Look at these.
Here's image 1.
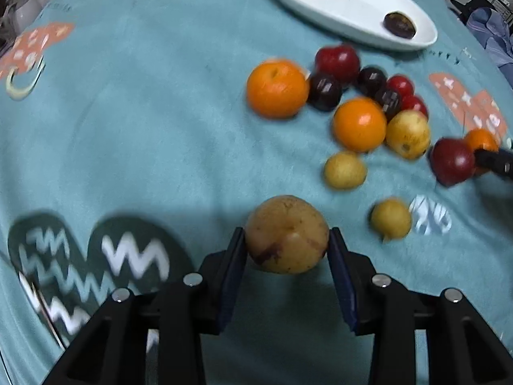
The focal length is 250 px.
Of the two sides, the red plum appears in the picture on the right.
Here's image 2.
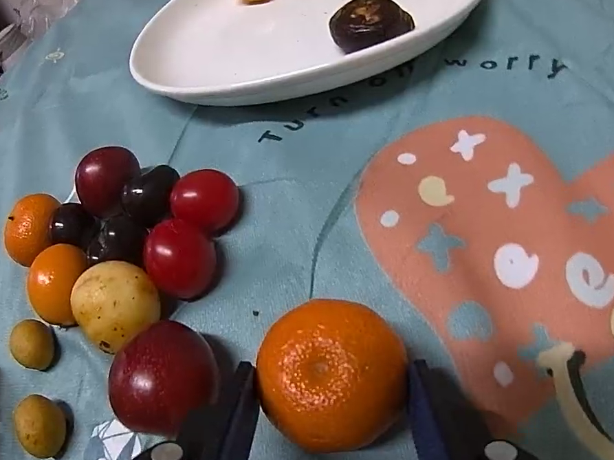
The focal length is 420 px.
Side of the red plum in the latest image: left.
